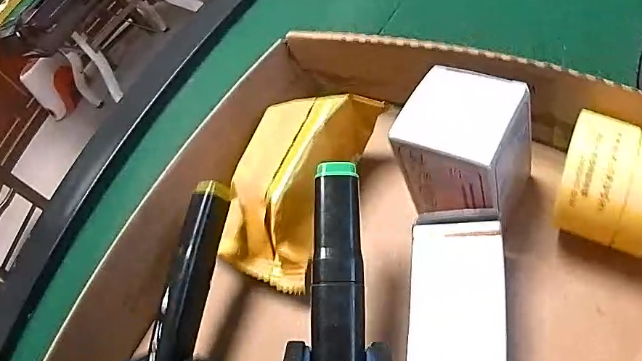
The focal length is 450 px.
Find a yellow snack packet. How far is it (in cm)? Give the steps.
Pixel: (279, 187)
Opposite edges: (249, 276), (328, 95)
Apparent span = sqrt((328 - 249)^2 + (276 - 95)^2) = 197 px
Actual span ≈ 7.5 cm
Depth = focal length * actual span / apparent span = 450 * 7.5 / 197 = 17.1 cm
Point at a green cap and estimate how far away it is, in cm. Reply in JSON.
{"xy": [336, 290], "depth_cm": 12.1}
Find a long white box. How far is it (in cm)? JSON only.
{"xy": [459, 319], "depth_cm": 11.3}
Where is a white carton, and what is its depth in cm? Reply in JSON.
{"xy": [465, 146], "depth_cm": 11.8}
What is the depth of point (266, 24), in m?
0.290
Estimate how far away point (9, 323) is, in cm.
24.2
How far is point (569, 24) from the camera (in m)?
0.190
